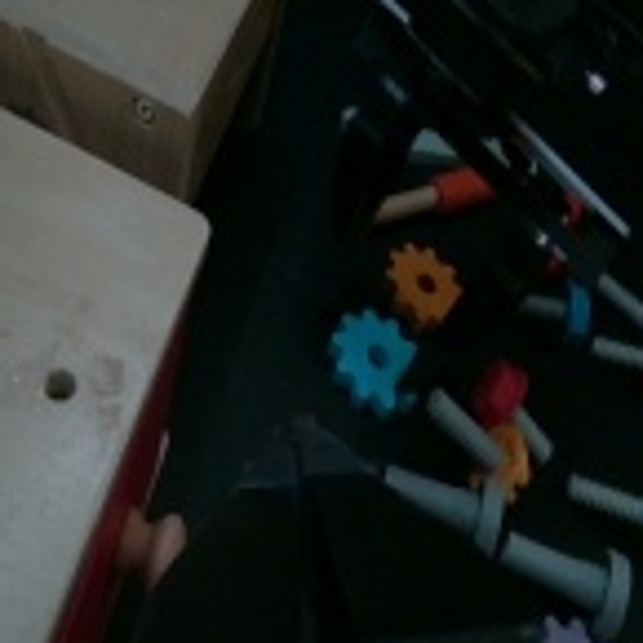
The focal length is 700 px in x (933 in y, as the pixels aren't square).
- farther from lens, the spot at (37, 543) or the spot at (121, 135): the spot at (121, 135)
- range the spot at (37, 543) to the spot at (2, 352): 1.7 inches
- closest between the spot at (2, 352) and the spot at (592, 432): the spot at (2, 352)
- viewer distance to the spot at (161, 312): 7.8 inches
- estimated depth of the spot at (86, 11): 9.6 inches
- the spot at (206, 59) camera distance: 9.8 inches
